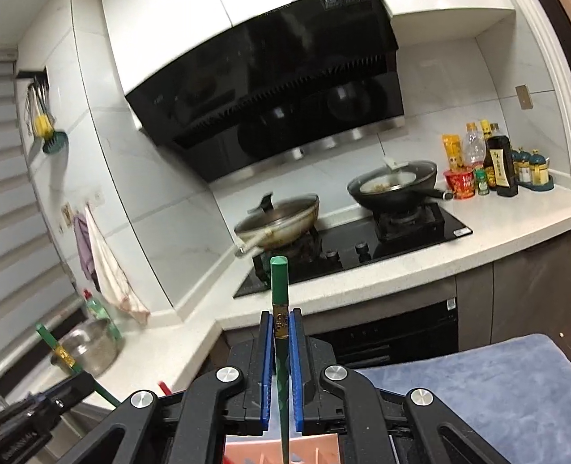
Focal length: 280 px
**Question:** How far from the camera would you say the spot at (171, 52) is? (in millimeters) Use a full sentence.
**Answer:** The camera sees the spot at (171, 52) at a depth of 722 mm.

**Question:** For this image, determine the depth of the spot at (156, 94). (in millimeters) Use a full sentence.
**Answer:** From where the picture was taken, the spot at (156, 94) is about 783 mm away.

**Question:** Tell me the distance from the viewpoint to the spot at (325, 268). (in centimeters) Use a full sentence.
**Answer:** The range from the camera to the spot at (325, 268) is 82.3 cm.

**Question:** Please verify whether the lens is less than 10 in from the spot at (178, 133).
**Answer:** no

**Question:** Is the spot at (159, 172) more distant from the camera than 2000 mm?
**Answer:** no

